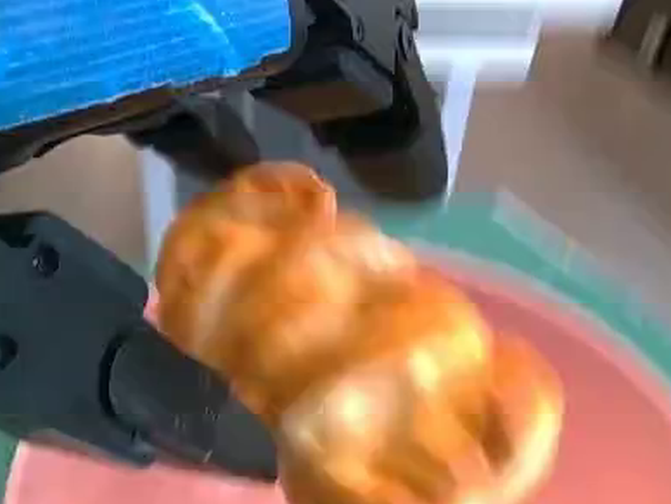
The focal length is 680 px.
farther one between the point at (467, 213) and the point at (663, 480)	The point at (467, 213)
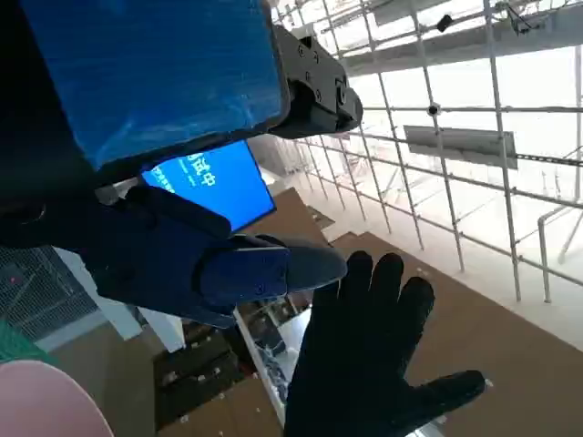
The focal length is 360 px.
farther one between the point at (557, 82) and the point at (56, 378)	The point at (557, 82)
